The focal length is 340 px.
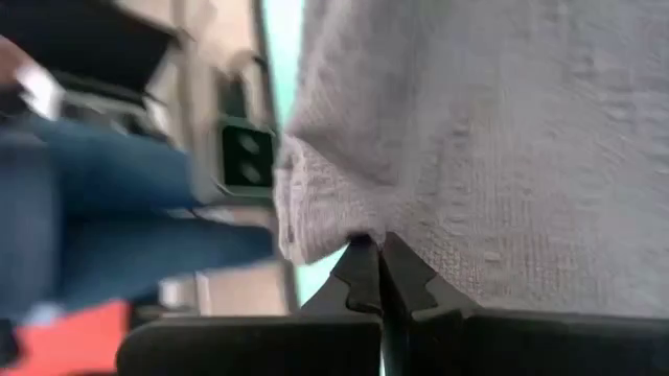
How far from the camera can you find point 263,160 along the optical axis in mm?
213

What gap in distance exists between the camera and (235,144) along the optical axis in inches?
8.07

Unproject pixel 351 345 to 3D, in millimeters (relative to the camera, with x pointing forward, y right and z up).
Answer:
(34, 2, -16)

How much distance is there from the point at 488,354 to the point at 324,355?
0.75 inches

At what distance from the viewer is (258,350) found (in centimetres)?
3.4

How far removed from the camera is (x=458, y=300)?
0.208ft

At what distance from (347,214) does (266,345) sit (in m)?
0.071

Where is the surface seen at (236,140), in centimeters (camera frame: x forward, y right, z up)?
(20.7, -6.1, 3.0)

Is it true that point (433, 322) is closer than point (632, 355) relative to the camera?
No

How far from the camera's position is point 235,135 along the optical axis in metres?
0.207

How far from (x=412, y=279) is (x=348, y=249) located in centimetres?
2.2

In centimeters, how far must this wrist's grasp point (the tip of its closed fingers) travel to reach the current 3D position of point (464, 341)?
6.6

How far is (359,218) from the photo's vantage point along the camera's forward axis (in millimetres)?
103

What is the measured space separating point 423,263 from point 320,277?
0.141 meters

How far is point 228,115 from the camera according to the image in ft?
0.687

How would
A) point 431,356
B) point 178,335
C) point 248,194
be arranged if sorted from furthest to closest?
point 248,194
point 431,356
point 178,335

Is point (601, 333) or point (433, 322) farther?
point (433, 322)

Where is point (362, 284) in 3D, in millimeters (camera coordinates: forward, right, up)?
(69, 5, -19)

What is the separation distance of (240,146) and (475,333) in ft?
0.614

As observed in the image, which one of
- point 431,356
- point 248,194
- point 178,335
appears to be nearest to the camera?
point 178,335

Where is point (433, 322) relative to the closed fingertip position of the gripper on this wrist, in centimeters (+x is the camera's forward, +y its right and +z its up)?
(-5.3, 0.6, -0.4)

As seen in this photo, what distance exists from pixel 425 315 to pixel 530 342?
0.026 metres

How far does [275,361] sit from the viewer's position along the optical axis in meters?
0.035

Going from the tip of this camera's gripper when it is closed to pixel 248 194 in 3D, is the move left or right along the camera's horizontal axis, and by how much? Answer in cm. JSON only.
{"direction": "left", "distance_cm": 6.3}

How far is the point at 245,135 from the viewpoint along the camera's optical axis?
0.211m
